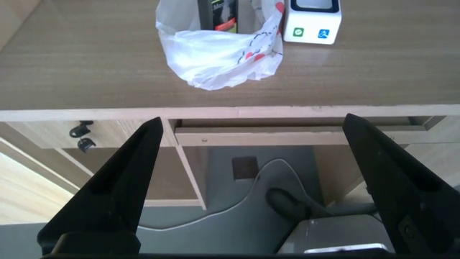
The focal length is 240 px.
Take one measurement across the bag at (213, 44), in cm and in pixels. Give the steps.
Real size ≈ 17.9 cm
Opposite edges: (162, 44), (282, 44)
Size in the image = 282 - 162 = 120 px
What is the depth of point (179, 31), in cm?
39.2
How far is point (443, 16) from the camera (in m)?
0.470
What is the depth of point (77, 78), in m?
0.378
